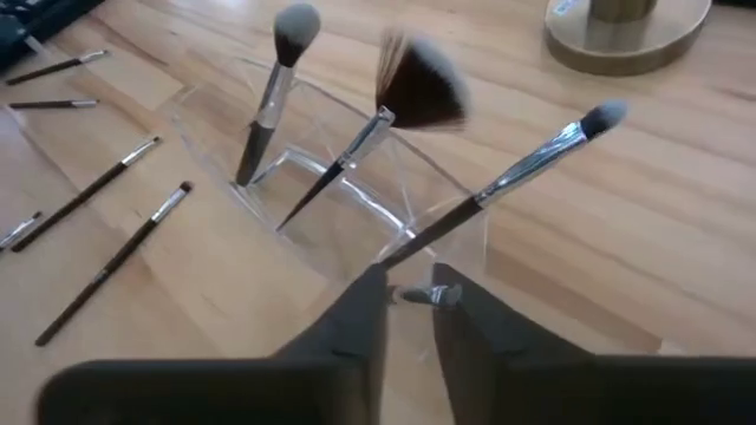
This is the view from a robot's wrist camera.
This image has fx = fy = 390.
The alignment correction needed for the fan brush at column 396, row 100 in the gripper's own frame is 3 mm to the left and 45 mm up.
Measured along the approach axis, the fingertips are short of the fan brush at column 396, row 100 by 53 mm.
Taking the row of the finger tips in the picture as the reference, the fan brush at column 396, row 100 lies above it.
